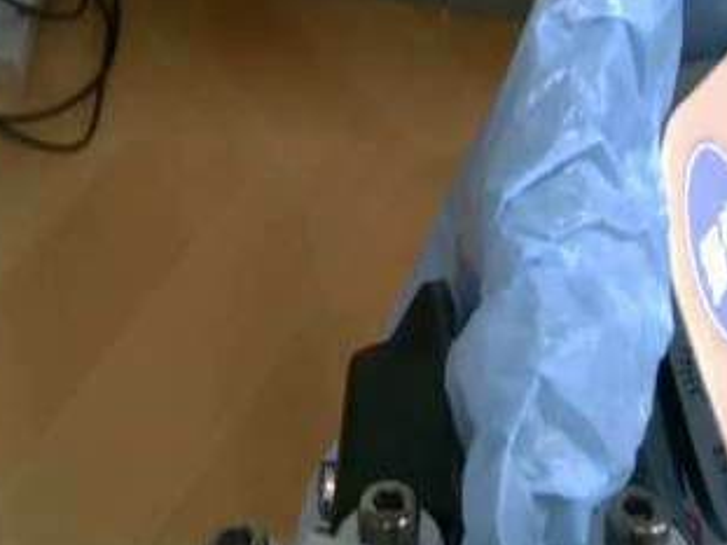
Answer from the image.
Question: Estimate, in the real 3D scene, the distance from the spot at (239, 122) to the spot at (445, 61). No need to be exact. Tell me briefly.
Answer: The spot at (445, 61) lies at a distance from the spot at (239, 122) of about 0.31 metres.

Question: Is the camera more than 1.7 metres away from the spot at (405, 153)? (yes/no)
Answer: No

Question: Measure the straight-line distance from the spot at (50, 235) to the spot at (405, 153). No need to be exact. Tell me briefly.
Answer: Measured in 3D, the distance from the spot at (50, 235) to the spot at (405, 153) is 0.45 metres.

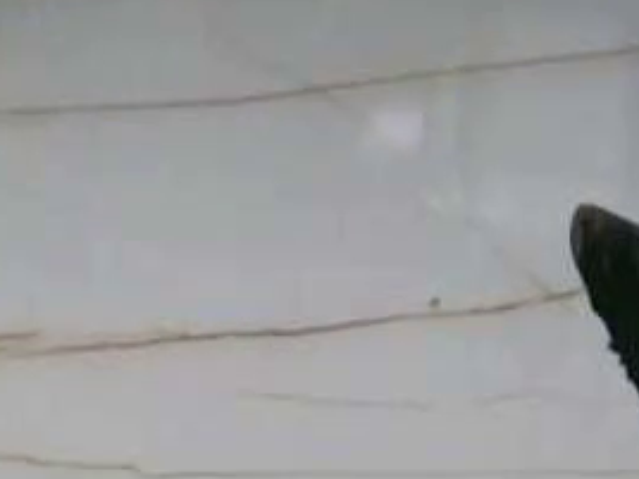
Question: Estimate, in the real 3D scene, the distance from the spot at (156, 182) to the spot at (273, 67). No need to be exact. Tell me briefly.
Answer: The spot at (273, 67) lies at a distance from the spot at (156, 182) of about 0.18 metres.

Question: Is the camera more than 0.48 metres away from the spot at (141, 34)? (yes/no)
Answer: Yes

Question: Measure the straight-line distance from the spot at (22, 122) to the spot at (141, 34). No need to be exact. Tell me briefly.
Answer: Measured in 3D, the distance from the spot at (22, 122) to the spot at (141, 34) is 0.19 metres.

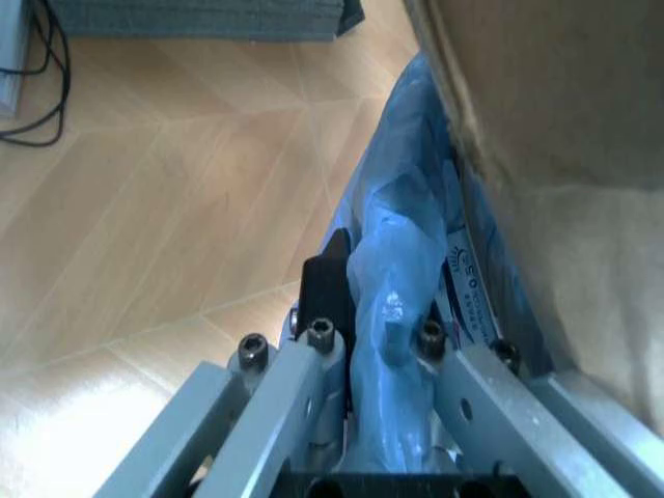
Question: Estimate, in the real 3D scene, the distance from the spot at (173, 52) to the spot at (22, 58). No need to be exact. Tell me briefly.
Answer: The spot at (22, 58) lies at a distance from the spot at (173, 52) of about 0.31 metres.

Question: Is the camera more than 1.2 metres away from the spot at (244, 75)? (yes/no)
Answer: No

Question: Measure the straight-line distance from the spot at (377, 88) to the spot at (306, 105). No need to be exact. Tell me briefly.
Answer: Measured in 3D, the distance from the spot at (377, 88) to the spot at (306, 105) is 0.26 metres.

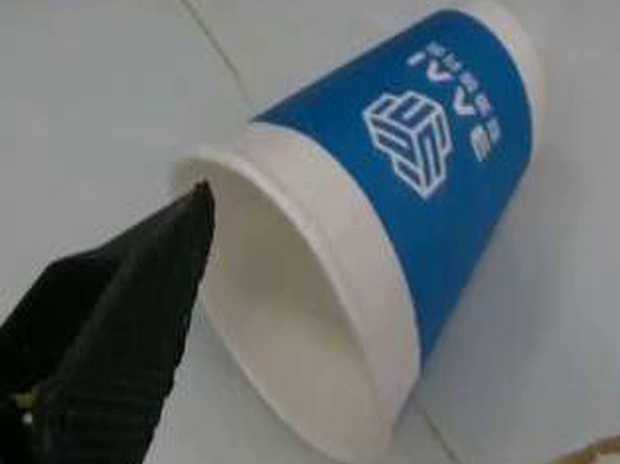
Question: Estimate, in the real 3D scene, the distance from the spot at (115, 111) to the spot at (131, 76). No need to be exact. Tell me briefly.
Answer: The spot at (131, 76) lies at a distance from the spot at (115, 111) of about 0.02 metres.

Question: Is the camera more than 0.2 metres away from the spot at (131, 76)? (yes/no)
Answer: Yes

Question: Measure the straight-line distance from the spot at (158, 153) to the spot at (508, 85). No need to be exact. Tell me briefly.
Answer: Measured in 3D, the distance from the spot at (158, 153) to the spot at (508, 85) is 0.16 metres.

